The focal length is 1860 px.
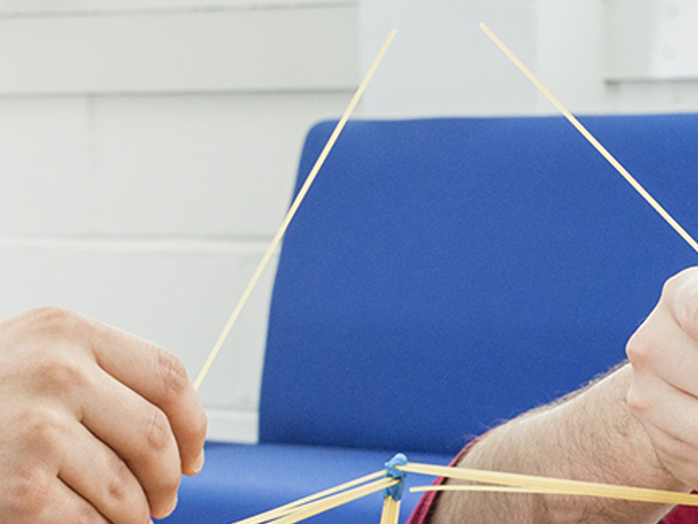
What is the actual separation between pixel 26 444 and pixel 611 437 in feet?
1.65

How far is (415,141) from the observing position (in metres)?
2.28

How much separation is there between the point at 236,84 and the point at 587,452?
163cm

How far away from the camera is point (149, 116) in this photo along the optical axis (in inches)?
112

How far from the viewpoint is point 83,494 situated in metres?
0.81

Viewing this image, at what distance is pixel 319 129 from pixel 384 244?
0.22 m

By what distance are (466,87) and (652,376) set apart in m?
1.34

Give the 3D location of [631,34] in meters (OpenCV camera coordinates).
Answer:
(0.37, -0.31, 2.51)

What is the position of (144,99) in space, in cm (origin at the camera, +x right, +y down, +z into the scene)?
(-32, -25, 285)

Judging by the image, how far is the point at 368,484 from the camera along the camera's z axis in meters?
0.96

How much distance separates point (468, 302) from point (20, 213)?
43.0 inches

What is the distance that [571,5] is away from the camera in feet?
8.04

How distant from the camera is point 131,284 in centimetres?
293

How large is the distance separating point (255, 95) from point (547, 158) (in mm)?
708

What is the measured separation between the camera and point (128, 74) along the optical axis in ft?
9.30

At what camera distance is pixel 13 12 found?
2.88 m

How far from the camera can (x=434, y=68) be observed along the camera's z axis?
2.45 metres

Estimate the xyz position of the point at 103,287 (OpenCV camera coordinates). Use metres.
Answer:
(-0.39, 0.04, 2.96)
